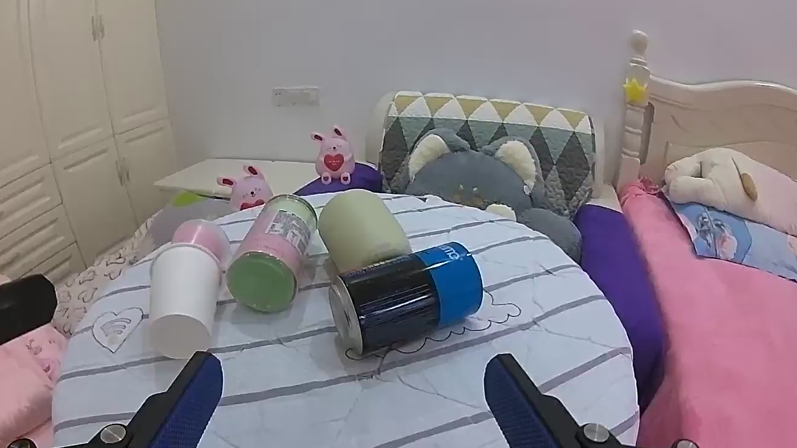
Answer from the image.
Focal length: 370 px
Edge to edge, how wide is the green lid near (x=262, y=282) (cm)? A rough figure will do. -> 6 cm
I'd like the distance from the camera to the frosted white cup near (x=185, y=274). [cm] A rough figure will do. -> 29 cm
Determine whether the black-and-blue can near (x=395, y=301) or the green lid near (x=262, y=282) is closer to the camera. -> The black-and-blue can
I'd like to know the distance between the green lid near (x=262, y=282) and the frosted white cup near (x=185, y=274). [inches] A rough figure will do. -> 3 in
